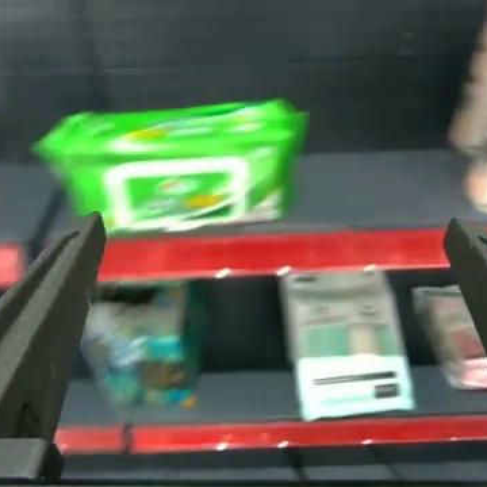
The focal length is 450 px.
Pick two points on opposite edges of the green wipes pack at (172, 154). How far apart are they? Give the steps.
True size ≈ 11.3 cm
Edges: (169, 109), (178, 232)
Size in pixels = √((178 − 169)² + (232 − 109)²) = 123 px
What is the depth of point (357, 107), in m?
0.618
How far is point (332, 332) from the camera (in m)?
0.717
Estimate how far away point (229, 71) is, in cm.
61.3
